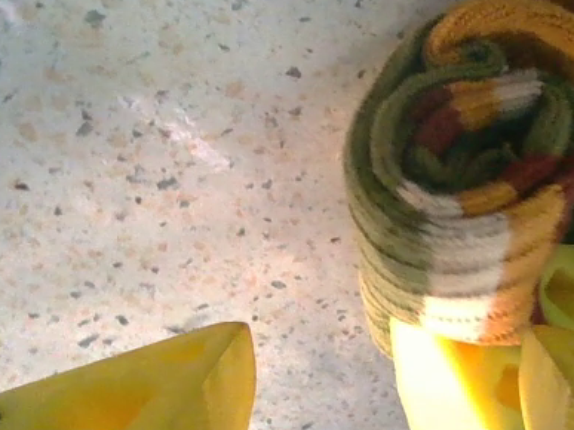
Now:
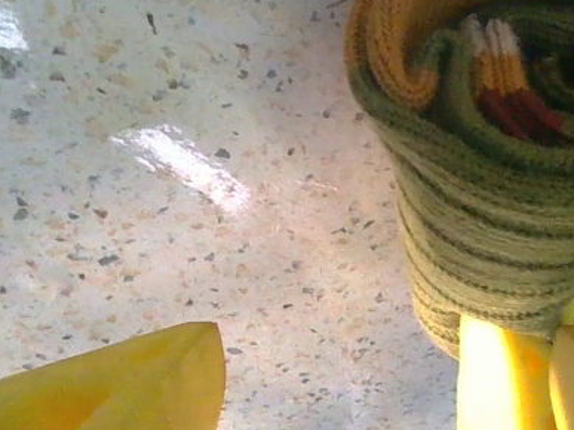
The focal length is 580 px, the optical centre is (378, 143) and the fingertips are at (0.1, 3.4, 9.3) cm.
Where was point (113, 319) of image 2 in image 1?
[164, 248]
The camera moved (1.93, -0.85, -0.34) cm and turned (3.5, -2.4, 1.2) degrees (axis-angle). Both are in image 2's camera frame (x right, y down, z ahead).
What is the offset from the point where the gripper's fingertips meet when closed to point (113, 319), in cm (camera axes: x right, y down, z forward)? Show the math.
In image 1: (164, 248)
Lens distortion: small
Corrected for the turn = (164, 248) rotated by (-3.5, 2.4, -1.2) degrees = (191, 287)
Parallax in x = 191 - 113 = 78 px
Pixels from centre = 191 - 378 = -187 px
Depth = (focal length * move right - pixels from centre * move ahead) / parallax = (580 * 1.93 - (-187) * (-0.34)) / 78 = (1119.4 - 63.58) / 78 = 1055.82 / 78 = 13.5 cm
Right of the camera = (x - centre x) * depth / focal length = (113 - 378) * 13.5 / 580 = -6.2 cm
Down from the camera = (y - centre y) * depth / focal length = (319 - 143) * 13.5 / 580 = 4.1 cm
From the fingertips = (right, down, depth) - fingertips = (-6.2, 4.1, 13.5) - (0.1, 3.4, 9.3) = (-6.3, 0.7, 4.2) cm
If I closed now, would that point be between the fingertips? no
